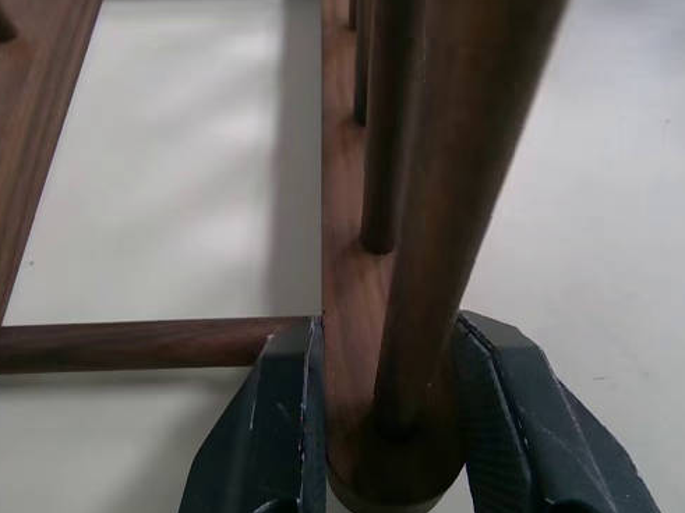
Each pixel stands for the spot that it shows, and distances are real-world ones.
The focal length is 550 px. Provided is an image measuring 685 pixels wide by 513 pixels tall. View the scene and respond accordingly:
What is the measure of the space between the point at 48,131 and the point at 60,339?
7.1cm

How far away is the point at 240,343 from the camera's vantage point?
10.2 cm

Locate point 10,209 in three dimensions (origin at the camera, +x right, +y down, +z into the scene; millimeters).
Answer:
(-78, -11, 128)

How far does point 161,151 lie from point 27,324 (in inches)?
2.35

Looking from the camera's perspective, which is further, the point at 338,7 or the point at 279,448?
the point at 338,7

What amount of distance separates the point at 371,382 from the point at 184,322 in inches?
1.53

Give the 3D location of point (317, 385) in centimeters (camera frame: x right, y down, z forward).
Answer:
(-0.4, 1.9, 8.1)

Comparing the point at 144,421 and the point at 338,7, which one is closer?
the point at 144,421

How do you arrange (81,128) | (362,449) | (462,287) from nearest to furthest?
(462,287)
(362,449)
(81,128)

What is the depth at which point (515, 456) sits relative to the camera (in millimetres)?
63

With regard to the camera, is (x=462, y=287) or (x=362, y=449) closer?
(x=462, y=287)

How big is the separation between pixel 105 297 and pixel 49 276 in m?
0.016

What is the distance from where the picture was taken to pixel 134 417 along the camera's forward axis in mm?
105

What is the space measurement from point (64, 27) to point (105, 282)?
0.281 feet

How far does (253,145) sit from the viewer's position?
153mm

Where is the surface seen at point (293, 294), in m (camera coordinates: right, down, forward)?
(-0.011, 0.009, 0.126)

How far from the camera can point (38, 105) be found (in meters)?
0.145

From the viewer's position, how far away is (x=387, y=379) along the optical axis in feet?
0.255

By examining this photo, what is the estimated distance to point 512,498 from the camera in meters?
0.063

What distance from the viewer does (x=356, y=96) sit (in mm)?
128

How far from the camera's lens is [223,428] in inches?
2.65

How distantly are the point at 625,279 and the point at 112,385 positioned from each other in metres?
0.114

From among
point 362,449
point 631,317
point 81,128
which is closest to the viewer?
point 362,449
